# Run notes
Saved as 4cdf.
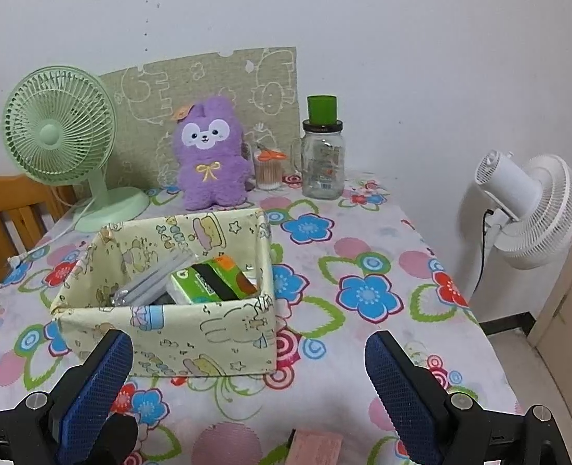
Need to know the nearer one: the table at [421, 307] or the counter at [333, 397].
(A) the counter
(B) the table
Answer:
A
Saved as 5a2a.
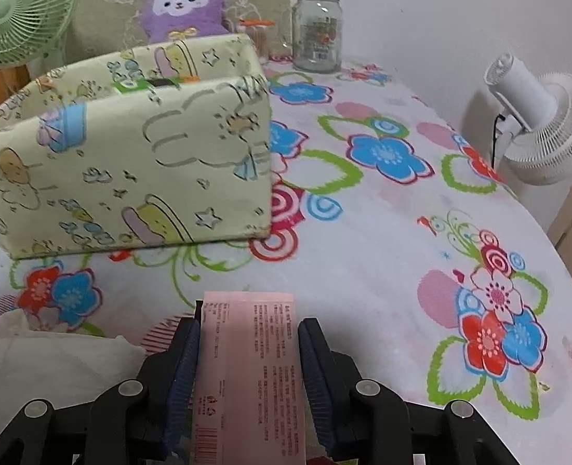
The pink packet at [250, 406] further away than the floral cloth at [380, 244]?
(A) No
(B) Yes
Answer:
A
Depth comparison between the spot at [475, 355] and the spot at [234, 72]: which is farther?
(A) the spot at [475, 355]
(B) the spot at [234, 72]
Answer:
B
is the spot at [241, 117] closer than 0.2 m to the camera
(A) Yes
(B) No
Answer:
A
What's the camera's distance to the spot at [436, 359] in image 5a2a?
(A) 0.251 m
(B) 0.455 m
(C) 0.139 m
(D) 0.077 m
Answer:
C
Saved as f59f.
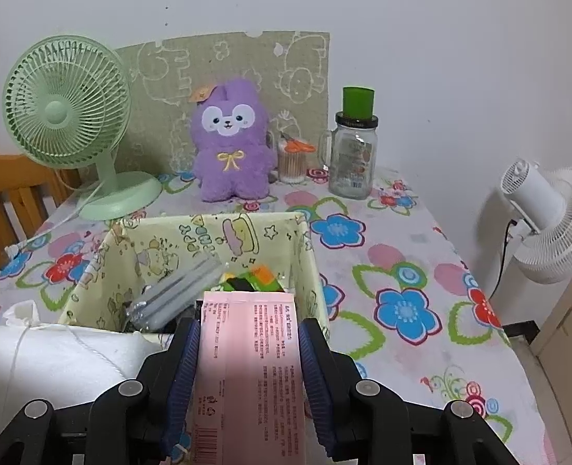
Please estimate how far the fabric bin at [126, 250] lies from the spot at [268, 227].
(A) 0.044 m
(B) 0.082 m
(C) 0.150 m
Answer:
C
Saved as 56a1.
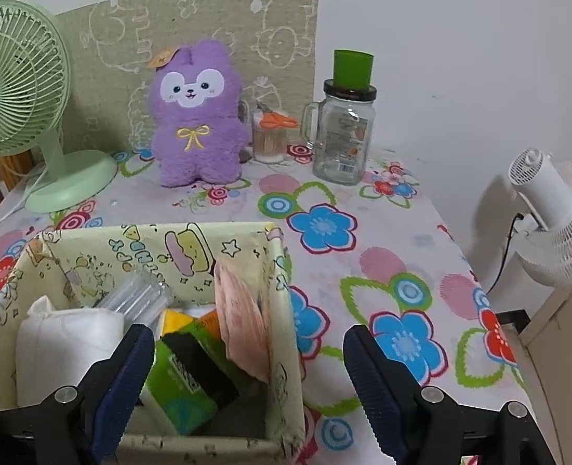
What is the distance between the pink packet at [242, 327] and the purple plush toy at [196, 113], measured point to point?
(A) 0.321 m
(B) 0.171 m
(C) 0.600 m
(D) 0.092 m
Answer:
A
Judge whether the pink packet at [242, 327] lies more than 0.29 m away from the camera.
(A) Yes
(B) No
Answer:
B
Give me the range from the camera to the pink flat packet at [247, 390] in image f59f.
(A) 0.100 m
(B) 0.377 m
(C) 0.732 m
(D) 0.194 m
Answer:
A
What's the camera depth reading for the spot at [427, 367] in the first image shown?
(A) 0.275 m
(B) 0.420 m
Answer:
A
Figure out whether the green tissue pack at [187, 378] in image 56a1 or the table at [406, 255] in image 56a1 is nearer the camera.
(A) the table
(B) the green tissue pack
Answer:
B
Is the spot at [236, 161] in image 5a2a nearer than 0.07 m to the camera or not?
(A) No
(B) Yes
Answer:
A
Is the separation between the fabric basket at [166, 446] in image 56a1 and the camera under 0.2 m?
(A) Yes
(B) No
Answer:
A
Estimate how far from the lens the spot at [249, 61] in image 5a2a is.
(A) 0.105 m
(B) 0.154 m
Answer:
B
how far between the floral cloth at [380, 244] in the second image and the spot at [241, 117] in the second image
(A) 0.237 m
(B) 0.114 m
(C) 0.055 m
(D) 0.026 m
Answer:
B
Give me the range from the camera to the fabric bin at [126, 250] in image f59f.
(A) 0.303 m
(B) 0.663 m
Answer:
A
